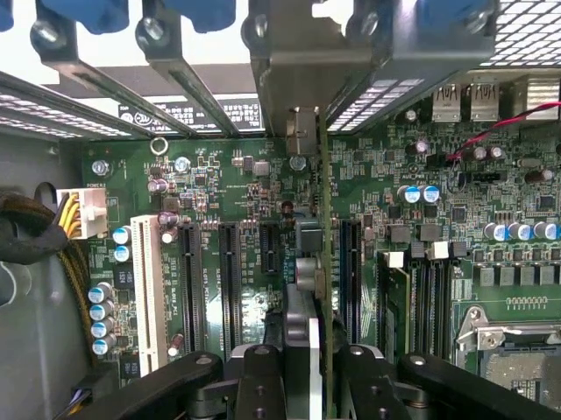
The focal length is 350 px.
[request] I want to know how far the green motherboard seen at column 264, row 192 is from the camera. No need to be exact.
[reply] 176mm
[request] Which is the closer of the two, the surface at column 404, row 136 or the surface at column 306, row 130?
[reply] the surface at column 306, row 130
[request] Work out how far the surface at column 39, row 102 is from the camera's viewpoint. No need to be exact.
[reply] 97mm
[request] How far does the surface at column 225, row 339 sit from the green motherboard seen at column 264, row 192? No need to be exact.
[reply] 79mm
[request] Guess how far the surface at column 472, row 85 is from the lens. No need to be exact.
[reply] 156mm
